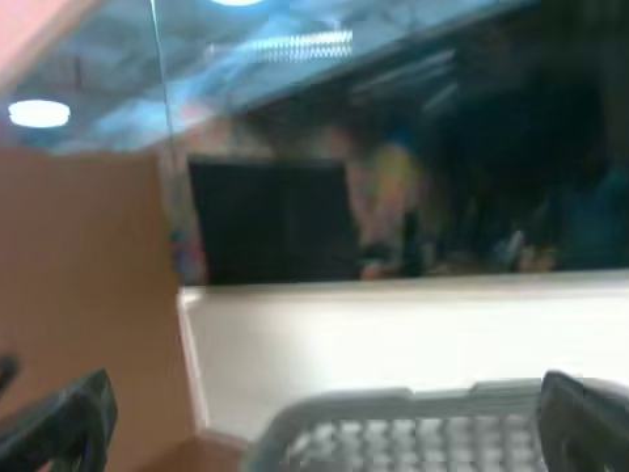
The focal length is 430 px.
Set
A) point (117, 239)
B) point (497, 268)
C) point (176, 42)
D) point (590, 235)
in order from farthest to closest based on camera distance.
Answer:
point (117, 239) → point (176, 42) → point (497, 268) → point (590, 235)

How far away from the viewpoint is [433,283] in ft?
2.415

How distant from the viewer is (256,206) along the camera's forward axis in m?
1.049

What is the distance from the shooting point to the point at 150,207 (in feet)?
3.759

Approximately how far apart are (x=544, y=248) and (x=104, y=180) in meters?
0.981

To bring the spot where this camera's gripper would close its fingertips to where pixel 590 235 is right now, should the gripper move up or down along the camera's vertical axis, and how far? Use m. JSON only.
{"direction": "up", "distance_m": 0.035}

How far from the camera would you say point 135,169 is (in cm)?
112.9

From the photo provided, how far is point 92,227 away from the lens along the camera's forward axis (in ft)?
3.364

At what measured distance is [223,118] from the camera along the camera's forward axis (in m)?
1.079

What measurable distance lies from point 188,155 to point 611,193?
99.6cm

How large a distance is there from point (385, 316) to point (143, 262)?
2.197 ft

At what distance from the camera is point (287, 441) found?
1.730ft

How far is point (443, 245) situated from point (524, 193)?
16.0 centimetres

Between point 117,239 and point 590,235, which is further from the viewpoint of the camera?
point 117,239

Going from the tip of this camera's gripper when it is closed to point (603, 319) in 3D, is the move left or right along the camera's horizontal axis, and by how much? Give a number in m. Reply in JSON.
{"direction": "right", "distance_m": 0.393}

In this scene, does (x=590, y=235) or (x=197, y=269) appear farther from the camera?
(x=197, y=269)

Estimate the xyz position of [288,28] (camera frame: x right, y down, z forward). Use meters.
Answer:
(-0.050, -0.415, 0.848)

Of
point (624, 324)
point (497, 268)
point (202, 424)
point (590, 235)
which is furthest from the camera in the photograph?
point (202, 424)

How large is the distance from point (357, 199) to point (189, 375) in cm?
70.2

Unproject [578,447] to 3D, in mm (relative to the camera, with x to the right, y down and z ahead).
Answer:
(50, 40, 79)

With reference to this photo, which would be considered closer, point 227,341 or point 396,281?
point 396,281

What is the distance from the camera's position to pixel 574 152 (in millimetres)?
608

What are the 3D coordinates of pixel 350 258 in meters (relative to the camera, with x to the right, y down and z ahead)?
(0.075, 0.047, 0.877)

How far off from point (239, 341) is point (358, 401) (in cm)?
51.3

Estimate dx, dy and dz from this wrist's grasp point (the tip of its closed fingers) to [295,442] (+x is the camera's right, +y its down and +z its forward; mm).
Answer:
(-26, 227, 443)

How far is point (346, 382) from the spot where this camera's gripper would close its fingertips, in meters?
0.802

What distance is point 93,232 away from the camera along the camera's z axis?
1.027m
